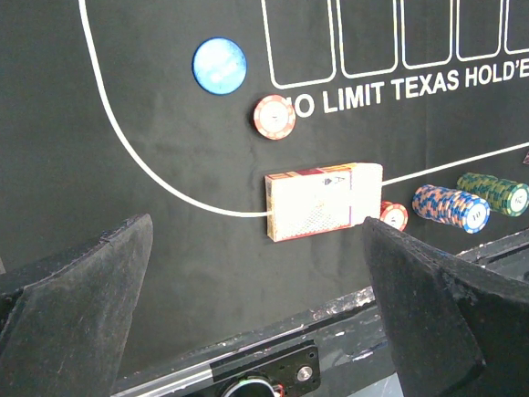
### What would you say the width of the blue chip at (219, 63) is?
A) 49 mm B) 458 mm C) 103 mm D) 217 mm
A

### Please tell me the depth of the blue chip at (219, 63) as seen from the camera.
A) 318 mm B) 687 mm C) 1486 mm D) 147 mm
A

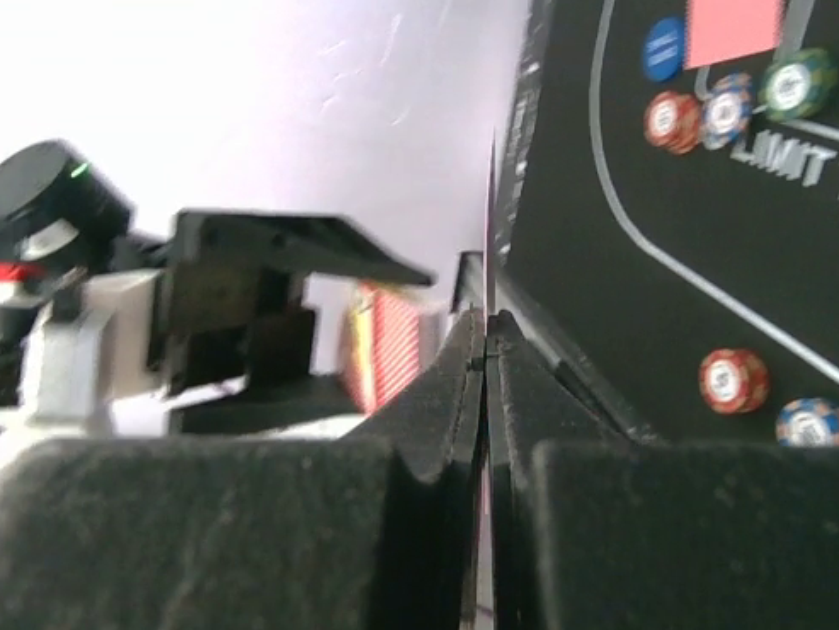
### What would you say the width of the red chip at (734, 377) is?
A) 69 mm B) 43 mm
B

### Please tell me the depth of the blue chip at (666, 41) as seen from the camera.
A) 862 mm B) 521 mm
B

